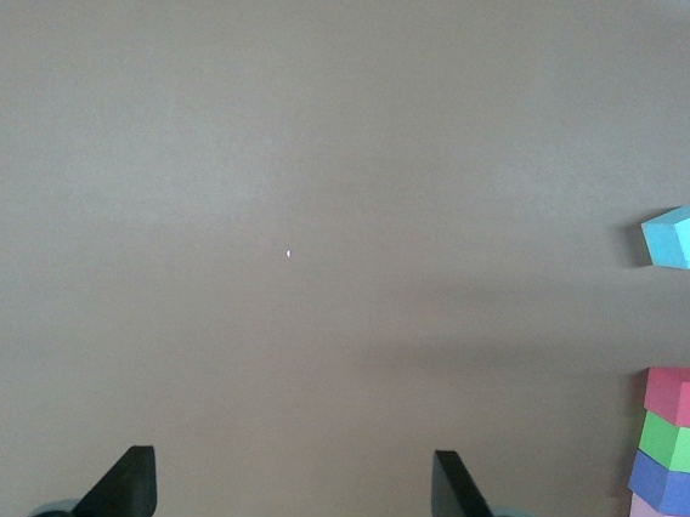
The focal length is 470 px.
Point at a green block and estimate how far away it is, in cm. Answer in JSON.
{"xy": [678, 448], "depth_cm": 59.0}
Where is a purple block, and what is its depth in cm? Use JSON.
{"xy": [673, 492], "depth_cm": 60.0}
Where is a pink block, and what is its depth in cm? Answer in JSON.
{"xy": [678, 391], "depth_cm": 58.5}
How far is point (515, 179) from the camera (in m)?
0.600
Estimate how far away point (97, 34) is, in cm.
57.4
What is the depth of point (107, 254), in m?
0.617
